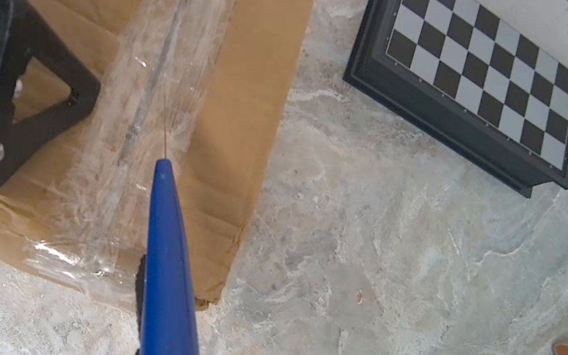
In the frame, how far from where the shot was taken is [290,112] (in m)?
0.430

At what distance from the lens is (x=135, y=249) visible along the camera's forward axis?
0.171m

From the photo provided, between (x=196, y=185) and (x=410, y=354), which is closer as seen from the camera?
(x=196, y=185)

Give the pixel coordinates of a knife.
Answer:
(166,291)

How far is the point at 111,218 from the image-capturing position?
169 mm

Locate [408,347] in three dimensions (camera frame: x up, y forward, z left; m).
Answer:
(-0.151, 0.434, -0.111)

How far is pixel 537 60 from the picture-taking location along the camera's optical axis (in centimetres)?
55.3

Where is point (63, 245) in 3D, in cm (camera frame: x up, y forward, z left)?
(-2.5, 15.6, 8.8)

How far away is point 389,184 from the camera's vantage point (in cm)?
46.8

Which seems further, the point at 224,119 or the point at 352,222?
the point at 352,222

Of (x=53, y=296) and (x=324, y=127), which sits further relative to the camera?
(x=324, y=127)

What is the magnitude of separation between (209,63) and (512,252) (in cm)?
43.6

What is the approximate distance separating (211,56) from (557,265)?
1.626ft

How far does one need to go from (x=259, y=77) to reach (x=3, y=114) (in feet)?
0.427

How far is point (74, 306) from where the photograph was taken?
28.6cm

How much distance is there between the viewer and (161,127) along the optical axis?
0.626ft

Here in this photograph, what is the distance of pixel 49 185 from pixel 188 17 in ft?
0.332

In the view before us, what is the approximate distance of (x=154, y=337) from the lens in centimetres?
8.3
